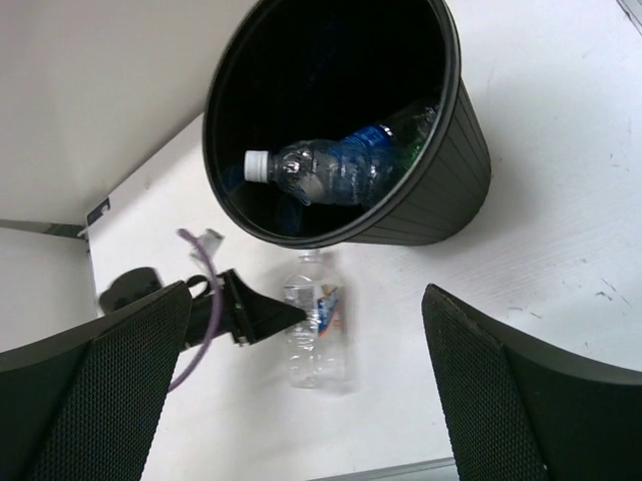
Question: Find the depth of the bin at pixel column 431, row 190.
Answer: 30.9 centimeters.

Question: What distance separates the table bottle at pixel column 319, row 331 from the camera?
Answer: 53.8 centimeters.

Question: Range to point column 492, row 207?
Answer: 47.7 centimeters.

Question: From this vantage point, how far off is point column 430, row 139?
Answer: 24.7 centimeters.

Question: What's the depth of point column 351, row 387 in this frame?
Answer: 55.8 centimeters.

Question: Is point column 410, row 116 nearer the camera than point column 75, row 390 is? Write 1 for yes and 0 for no.
Answer: 0

